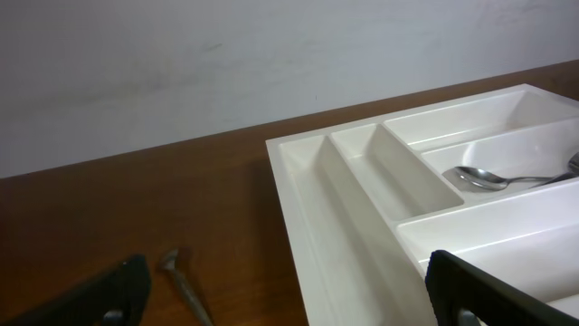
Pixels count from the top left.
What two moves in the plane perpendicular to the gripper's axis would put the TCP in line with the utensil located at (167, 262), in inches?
5.3 inches left; 6.5 inches down.
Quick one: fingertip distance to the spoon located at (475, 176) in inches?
14.0 inches.
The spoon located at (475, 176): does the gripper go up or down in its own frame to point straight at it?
Down.
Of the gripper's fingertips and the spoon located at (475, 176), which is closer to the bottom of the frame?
The gripper's fingertips.
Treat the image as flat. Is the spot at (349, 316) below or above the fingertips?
Below.
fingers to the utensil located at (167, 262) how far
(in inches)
10.7 inches.
